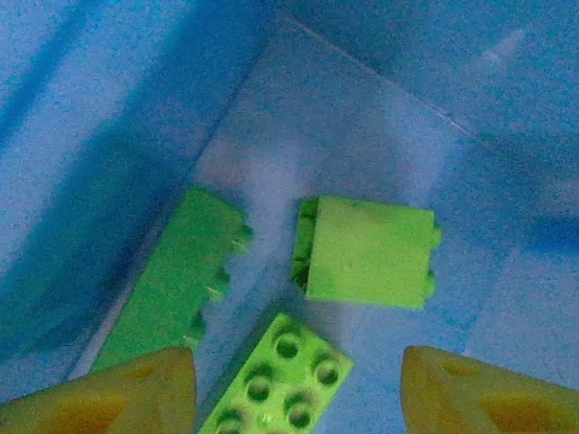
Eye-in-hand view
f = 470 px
Operator: If the image were rotated 180 degrees, which side of the green brick at (184, 274) would the green lego at (293, 374) be on, left or right?
Robot: Left.
Operator: Suppose a caption reads 'the green brick at (184, 274) appears on the right side of the green lego at (293, 374)'. Is the caption in error?
Robot: Yes.
Operator: Suppose the gripper picks items starting from the bottom of the frame and working up. Which of the green lego at (293, 374) or the green brick at (184, 274) does it pick first?
Robot: The green lego.
